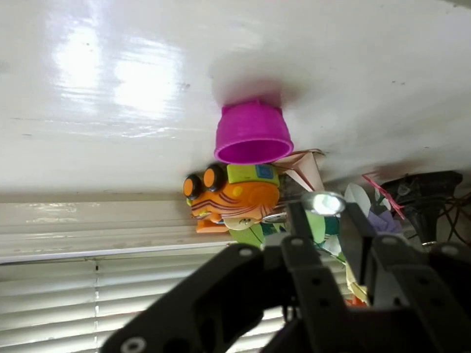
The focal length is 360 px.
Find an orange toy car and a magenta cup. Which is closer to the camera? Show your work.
Orange toy car: pixel (236, 199), depth ≈ 38.4 cm
Magenta cup: pixel (262, 123), depth ≈ 24.5 cm
Comparison: 24.5 < 38.4
Answer: magenta cup
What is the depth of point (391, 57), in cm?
22.0
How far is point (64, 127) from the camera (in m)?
0.270
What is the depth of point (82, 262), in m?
0.494
